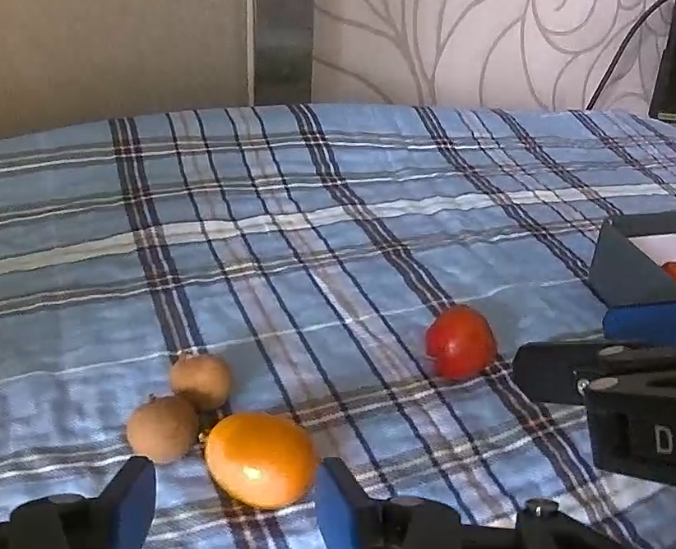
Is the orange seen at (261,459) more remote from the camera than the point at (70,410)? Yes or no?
no
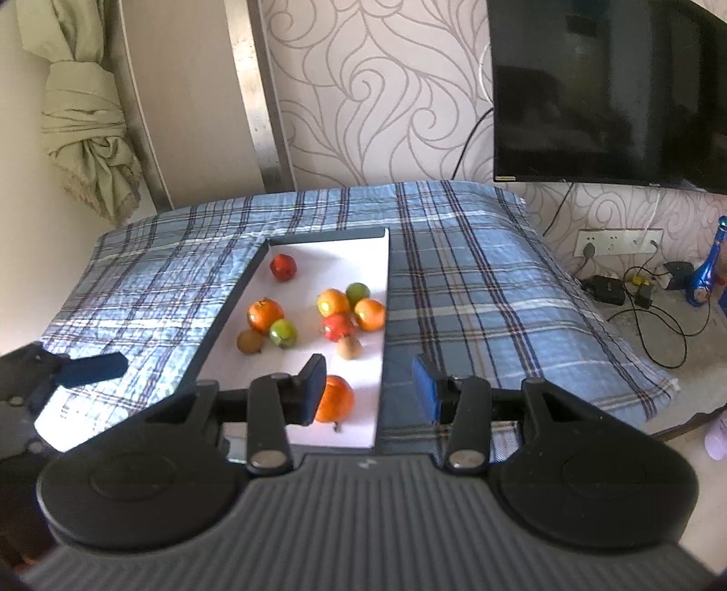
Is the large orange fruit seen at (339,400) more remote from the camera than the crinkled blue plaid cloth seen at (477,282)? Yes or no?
no
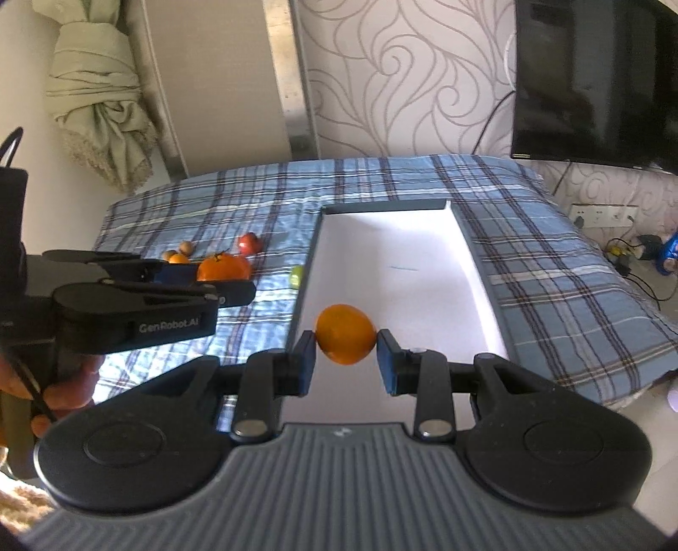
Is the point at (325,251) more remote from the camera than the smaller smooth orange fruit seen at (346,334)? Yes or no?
yes
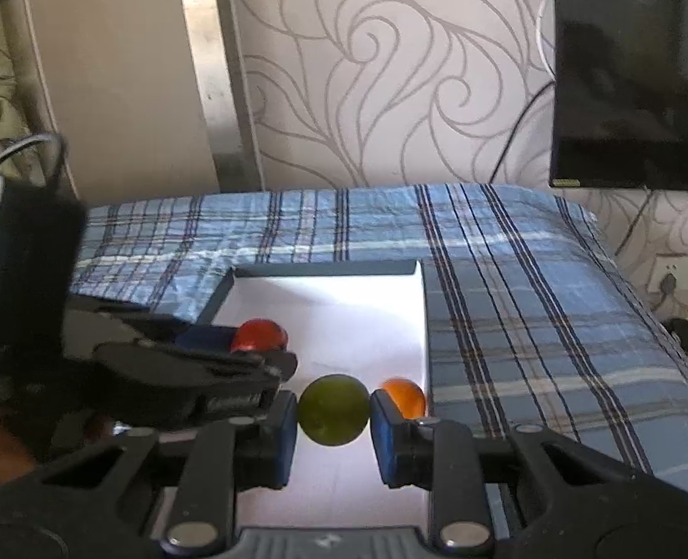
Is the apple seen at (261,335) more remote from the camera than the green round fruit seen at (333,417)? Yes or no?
yes
